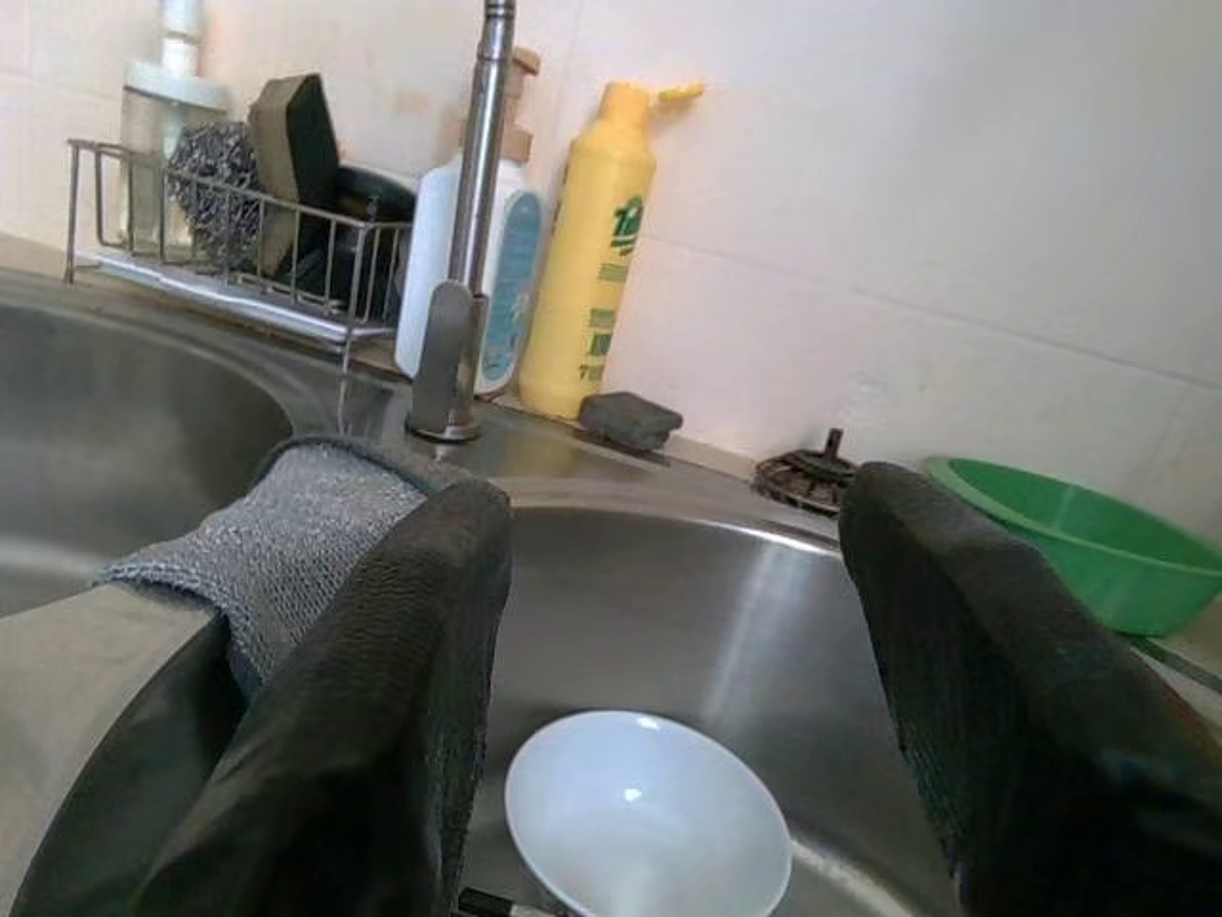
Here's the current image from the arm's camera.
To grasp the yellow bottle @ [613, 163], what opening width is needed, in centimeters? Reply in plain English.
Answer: The true width of the yellow bottle @ [613, 163] is 5 centimeters.
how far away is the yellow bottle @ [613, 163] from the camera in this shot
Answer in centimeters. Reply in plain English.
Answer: From the viewpoint of this photo, the yellow bottle @ [613, 163] is 44 centimeters away.
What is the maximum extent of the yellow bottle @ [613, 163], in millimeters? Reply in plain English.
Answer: Physically, the yellow bottle @ [613, 163] is about 195 millimeters in length.
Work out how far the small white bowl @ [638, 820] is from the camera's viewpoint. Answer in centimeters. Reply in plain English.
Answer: Measured from the camera, the small white bowl @ [638, 820] is 36 centimeters away.
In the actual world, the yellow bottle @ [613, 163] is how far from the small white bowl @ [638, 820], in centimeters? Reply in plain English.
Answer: Taking depth into account, the yellow bottle @ [613, 163] and the small white bowl @ [638, 820] are 35 centimeters apart.
